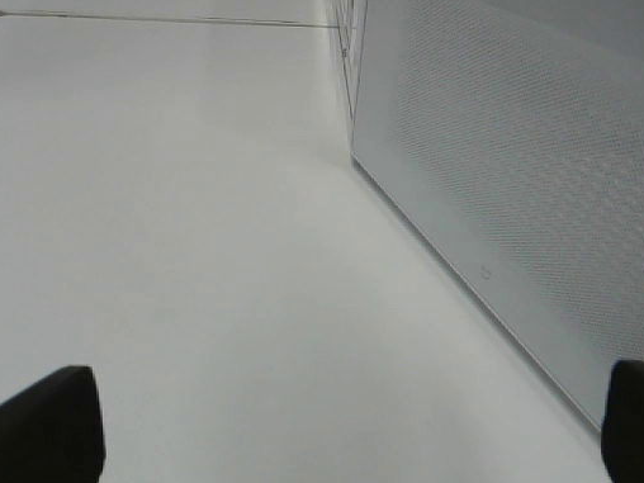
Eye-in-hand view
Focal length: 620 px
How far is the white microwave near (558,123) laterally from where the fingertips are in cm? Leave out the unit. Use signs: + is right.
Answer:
+10.7
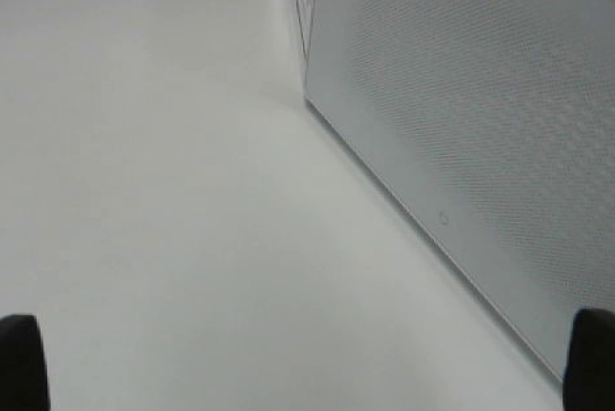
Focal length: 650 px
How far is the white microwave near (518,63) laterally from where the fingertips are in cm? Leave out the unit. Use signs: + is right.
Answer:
+10.7
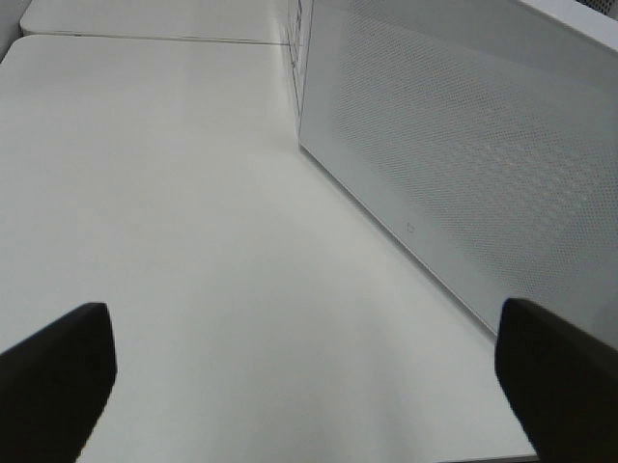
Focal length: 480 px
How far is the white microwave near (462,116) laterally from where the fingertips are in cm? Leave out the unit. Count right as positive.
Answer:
+10.6
